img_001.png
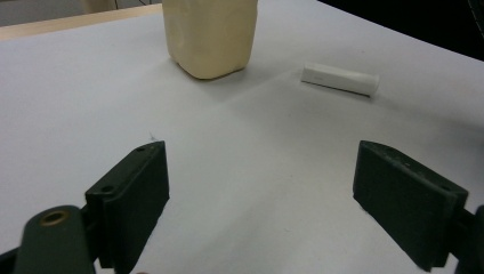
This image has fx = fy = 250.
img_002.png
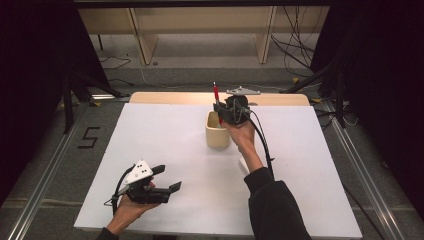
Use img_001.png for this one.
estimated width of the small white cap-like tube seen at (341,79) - 2.6 cm.
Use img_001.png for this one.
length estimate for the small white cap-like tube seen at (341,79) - 8.8 cm.
